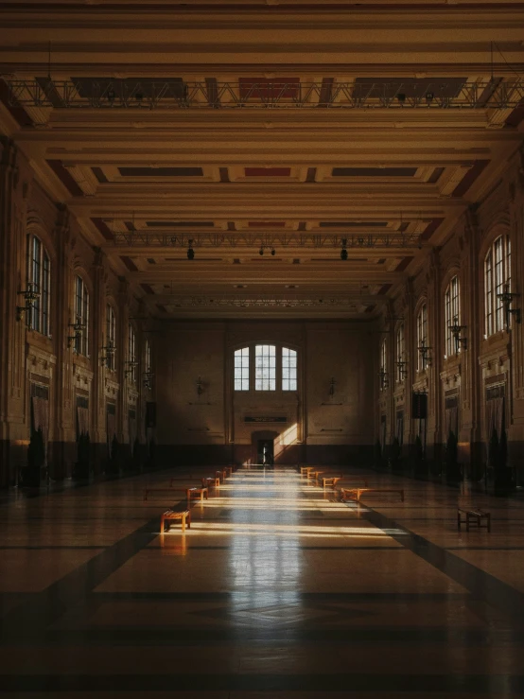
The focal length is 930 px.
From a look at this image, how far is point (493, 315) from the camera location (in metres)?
28.9

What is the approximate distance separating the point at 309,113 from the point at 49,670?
19.1 meters

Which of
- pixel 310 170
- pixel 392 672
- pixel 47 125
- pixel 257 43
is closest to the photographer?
pixel 392 672

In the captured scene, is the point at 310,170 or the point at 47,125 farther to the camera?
the point at 310,170

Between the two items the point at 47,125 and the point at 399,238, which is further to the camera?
the point at 399,238

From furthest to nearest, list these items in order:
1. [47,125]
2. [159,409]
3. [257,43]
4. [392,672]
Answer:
[159,409], [47,125], [257,43], [392,672]

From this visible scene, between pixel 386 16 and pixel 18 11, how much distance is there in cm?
690

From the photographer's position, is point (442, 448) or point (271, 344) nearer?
point (442, 448)

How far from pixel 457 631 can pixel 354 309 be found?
46445 mm

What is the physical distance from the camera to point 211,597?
25.7ft

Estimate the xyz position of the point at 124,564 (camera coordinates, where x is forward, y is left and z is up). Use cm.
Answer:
(1000, 148, -231)

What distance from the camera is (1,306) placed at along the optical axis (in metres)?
24.2

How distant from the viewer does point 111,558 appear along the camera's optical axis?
34.5 ft

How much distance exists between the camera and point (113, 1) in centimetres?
1692

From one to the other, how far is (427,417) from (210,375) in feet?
60.9

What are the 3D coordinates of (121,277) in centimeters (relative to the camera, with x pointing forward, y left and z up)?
(4259, 645, 330)

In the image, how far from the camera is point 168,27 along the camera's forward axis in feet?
58.1

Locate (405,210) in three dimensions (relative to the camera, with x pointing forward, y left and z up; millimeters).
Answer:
(31422, -4853, 4709)

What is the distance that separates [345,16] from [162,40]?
3626 millimetres

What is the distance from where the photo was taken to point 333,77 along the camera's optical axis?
20.2m

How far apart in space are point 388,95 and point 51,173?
11.0m

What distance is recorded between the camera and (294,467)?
163ft

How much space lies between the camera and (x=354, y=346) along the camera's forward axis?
54375 millimetres
